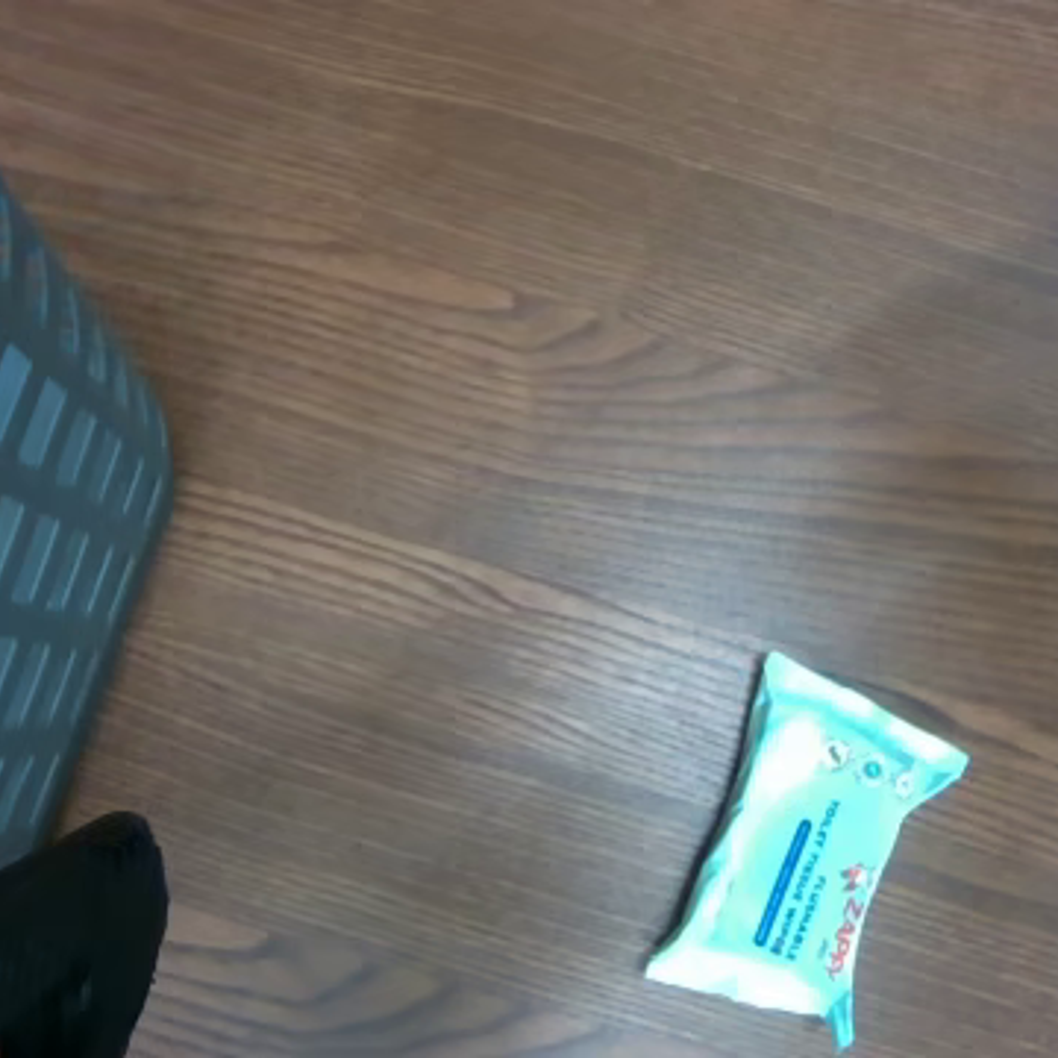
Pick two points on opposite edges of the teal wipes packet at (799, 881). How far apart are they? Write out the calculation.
Actual size ~ 12.3 cm
Edges: (753, 1002), (870, 701)
Size in the image = sqrt((870 - 753)**2 + (1002 - 701)**2) = 323 px
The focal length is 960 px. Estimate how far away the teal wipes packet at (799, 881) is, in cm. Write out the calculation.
Distance from the camera = focal length * actual size / size in the image = 960 * 12.3 / 323 = 36.6 cm
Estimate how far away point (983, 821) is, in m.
0.399
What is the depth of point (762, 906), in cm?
36.1
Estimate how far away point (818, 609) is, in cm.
41.2
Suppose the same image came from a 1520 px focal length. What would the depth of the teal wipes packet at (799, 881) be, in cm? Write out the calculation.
Distance from the camera = focal length * actual size / size in the image = 1520 * 12.3 / 323 = 57.9 cm
